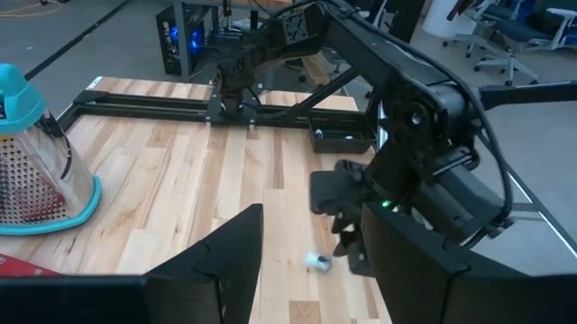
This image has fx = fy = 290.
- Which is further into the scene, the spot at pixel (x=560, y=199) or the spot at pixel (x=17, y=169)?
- The spot at pixel (x=560, y=199)
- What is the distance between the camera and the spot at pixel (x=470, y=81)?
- Approximately 10.3 ft
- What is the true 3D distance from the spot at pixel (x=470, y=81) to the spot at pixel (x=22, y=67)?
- Approximately 13.8 ft
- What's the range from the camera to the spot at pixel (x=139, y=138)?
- Approximately 2.2 ft
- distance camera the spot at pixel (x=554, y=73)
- Approximately 11.5 ft
